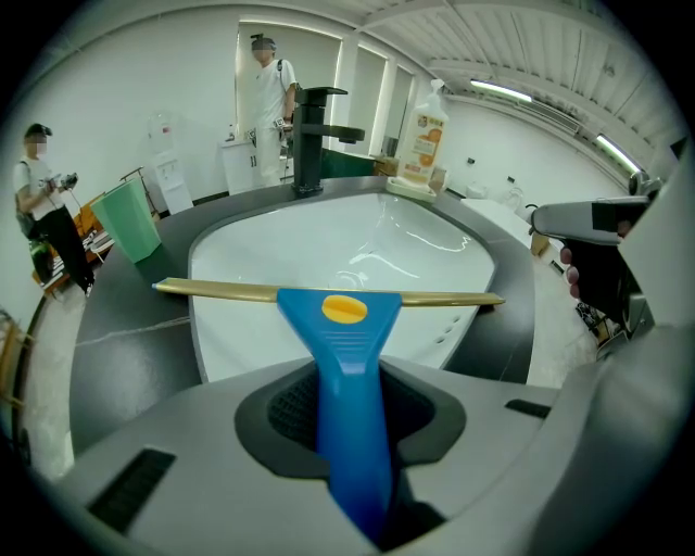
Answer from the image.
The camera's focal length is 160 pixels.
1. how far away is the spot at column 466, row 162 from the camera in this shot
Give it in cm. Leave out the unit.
343.4
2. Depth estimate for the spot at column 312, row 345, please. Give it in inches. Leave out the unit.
3.8
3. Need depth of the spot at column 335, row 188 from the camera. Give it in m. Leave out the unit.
0.340
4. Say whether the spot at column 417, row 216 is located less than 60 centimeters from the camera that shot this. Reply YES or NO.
YES
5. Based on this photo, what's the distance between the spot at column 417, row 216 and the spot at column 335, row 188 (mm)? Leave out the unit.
196
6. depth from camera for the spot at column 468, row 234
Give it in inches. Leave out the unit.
11.7
